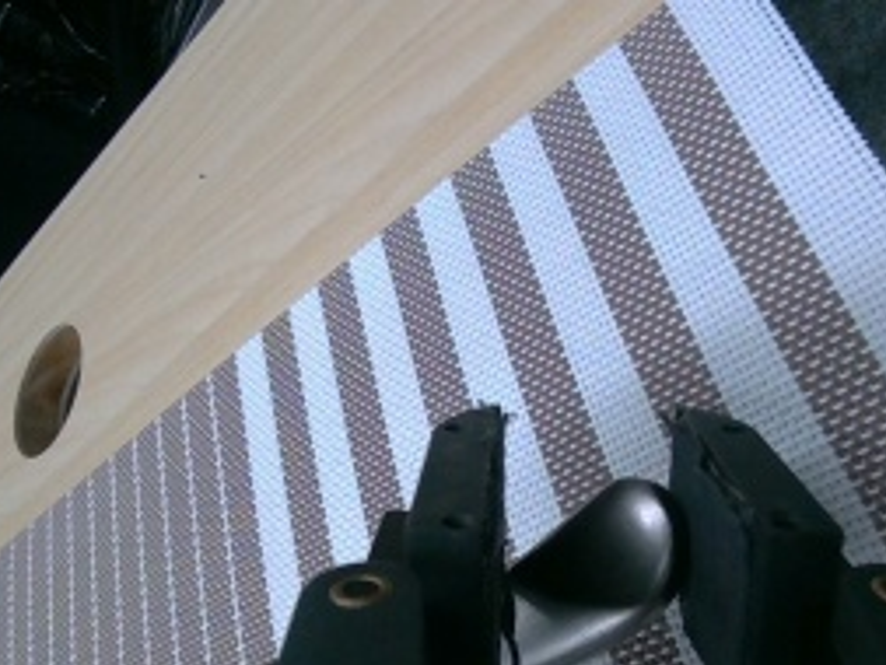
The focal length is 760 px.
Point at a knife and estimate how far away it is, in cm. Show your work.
Position in the image: (593, 572)
Opposite edges: (550, 534), (633, 634)
Apparent size = √((633 - 550)² + (634 - 534)²) = 130 px
Actual size ≈ 1.6 cm
Depth = focal length · actual size / apparent size = 760 · 1.6 / 130 = 9.4 cm
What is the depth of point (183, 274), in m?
0.23
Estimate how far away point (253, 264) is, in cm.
21.2
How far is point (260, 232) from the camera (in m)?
0.21
